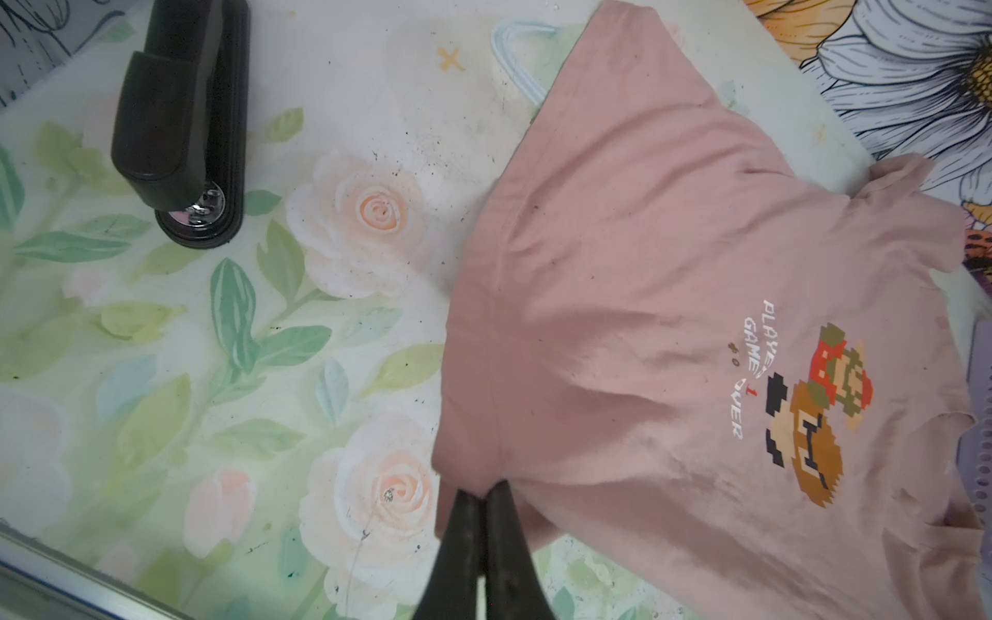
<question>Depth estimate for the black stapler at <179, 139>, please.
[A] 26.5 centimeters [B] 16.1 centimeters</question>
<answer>[B] 16.1 centimeters</answer>
